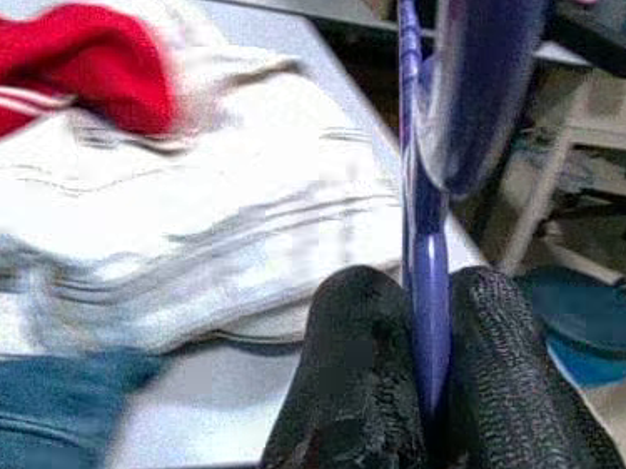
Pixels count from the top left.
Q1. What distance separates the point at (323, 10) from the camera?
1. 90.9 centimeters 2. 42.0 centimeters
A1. 1. 90.9 centimeters

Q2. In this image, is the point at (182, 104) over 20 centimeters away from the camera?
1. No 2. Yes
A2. 2. Yes

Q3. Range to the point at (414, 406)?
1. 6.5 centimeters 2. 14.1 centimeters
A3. 1. 6.5 centimeters

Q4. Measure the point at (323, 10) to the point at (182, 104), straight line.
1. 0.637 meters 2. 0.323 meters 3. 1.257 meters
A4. 1. 0.637 meters

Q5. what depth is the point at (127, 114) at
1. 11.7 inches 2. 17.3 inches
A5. 1. 11.7 inches

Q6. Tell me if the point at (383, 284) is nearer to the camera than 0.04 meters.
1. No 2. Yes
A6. 1. No

